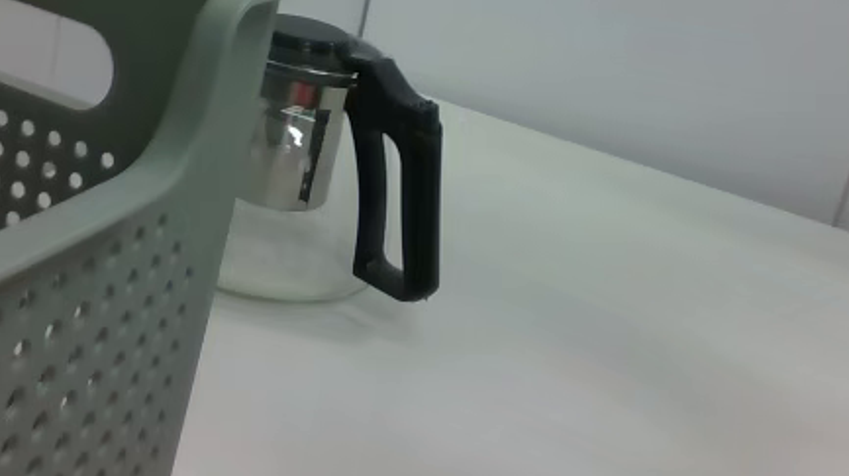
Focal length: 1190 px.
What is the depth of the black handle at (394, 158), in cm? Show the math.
Actual span ≈ 11.1 cm
Edges: (390, 58), (402, 301)
Span in the image = √((402 - 390)² + (301 - 58)²) = 243 px
Distance = focal length × actual span / span in the image = 1190 × 11.1 / 243 = 54.4 cm
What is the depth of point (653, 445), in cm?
50.9
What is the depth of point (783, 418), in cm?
55.8
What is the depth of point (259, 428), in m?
0.457
